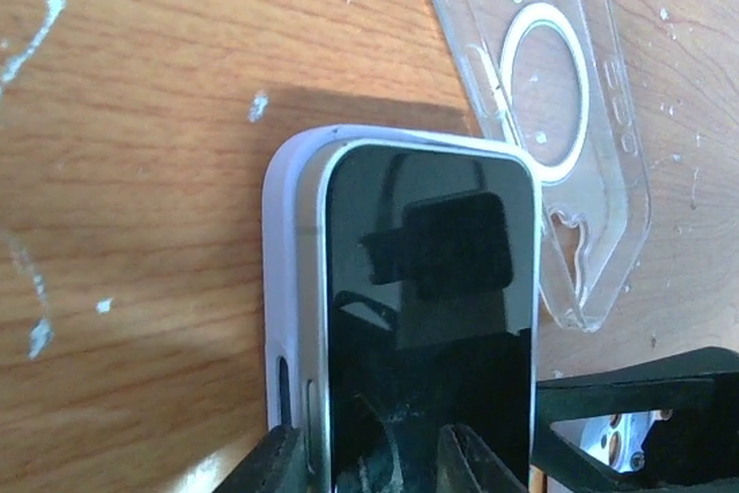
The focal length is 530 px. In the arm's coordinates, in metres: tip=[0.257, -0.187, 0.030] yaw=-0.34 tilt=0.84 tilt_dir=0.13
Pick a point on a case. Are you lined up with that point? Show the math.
Case: at (520, 3)
Going straight down, the gripper lands at: (364, 455)
Gap right in the picture ≈ 0.080 m
Gap up in the picture ≈ 0.106 m
Picture right, in the arm's axes = (cos(yaw), sin(yaw)) = (cos(-0.34), sin(-0.34)) = (0.943, -0.333)
Picture up, in the arm's axes = (-sin(yaw), cos(yaw)) = (0.333, 0.943)
Move = gap right × picture right + gap up × picture up = 0.080 × (0.943, -0.333) + 0.106 × (0.333, 0.943) = (0.111, 0.073) m
New position = tip + move = (0.257, -0.187) + (0.111, 0.073) = (0.368, -0.114) m
Distance to move = √(0.111² + 0.073²) = 0.133 m
Lined up (within 0.02 m)? 0.133 ≥ 0.02, so no
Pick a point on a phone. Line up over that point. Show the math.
Phone: at (403, 232)
Going straight down, the gripper lands at: (364, 455)
Gap right in the picture ≈ 0.009 m
Gap up in the picture ≈ 0.040 m
Picture right, in the arm's axes = (cos(yaw), sin(yaw)) = (cos(-0.34), sin(-0.34)) = (0.943, -0.333)
Picture up, in the arm's axes = (-sin(yaw), cos(yaw)) = (0.333, 0.943)
Move = gap right × picture right + gap up × picture up = 0.009 × (0.943, -0.333) + 0.040 × (0.333, 0.943) = (0.022, 0.035) m
New position = tip + move = (0.257, -0.187) + (0.022, 0.035) = (0.279, -0.152) m
Distance to move = √(0.022² + 0.035²) = 0.041 m
Already lined up (within 0.02 m)? 0.041 ≥ 0.02, so no
